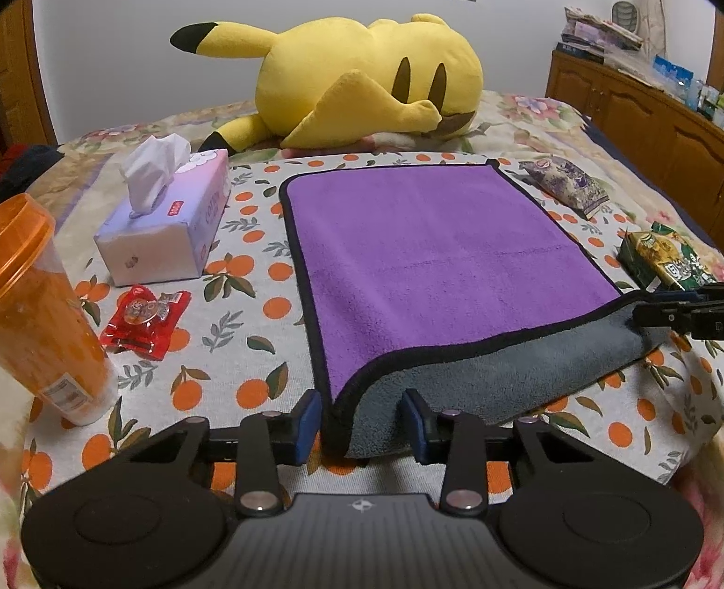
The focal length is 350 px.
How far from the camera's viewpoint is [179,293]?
0.807ft

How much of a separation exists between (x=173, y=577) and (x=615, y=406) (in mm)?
265

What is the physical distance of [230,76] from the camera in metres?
1.253

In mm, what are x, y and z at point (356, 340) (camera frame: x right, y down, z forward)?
(-4, 30, 225)

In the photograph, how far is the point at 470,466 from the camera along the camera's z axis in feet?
0.229

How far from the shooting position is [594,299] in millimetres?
267

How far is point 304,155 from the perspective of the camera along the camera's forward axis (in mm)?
497

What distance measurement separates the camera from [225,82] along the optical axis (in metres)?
1.264

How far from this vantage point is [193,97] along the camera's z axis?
126.5 cm

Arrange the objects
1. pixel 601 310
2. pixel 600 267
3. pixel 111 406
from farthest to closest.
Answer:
1. pixel 600 267
2. pixel 601 310
3. pixel 111 406

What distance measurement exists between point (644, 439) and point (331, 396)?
0.732ft

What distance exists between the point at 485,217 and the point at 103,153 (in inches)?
28.25

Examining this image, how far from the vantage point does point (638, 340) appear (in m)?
0.214

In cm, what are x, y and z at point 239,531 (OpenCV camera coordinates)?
(-2.1, 4.0, 4.7)

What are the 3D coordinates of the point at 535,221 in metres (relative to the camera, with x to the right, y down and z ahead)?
(0.194, -0.084, 0.350)

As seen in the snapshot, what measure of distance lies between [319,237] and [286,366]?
0.133 meters

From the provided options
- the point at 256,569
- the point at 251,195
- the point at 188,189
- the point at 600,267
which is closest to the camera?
the point at 256,569

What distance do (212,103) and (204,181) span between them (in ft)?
4.617

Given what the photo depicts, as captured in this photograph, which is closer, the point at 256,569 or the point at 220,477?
the point at 256,569

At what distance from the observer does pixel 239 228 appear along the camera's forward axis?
12.80 inches

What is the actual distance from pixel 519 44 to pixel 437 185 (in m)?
1.685

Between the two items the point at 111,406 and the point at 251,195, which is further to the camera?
the point at 251,195

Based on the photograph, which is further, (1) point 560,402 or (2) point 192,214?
(2) point 192,214
